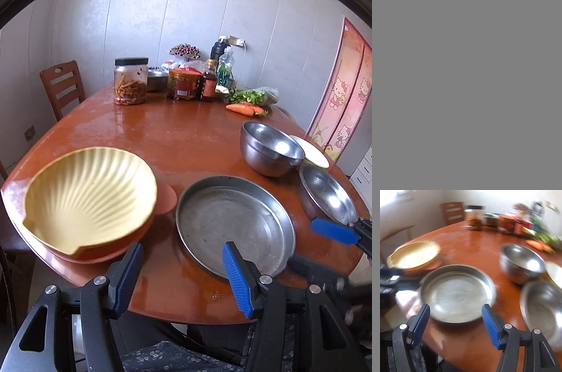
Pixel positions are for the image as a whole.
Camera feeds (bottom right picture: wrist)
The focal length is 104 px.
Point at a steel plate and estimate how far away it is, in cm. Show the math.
Position in the image: (456, 293)
Endpoints: (419, 294), (496, 294)
Apparent size = 496 - 419 = 77 px
Actual size: about 13.4 cm
Depth = focal length * actual size / apparent size = 104 * 13.4 / 77 = 18.1 cm
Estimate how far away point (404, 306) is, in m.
0.18
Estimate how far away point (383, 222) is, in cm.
71.3
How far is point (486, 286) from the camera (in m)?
0.20
